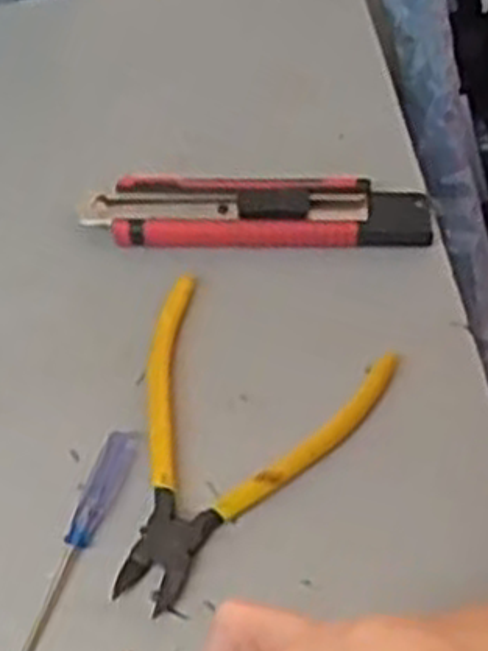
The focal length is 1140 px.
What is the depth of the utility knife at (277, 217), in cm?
54.9
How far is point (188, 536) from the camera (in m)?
0.490
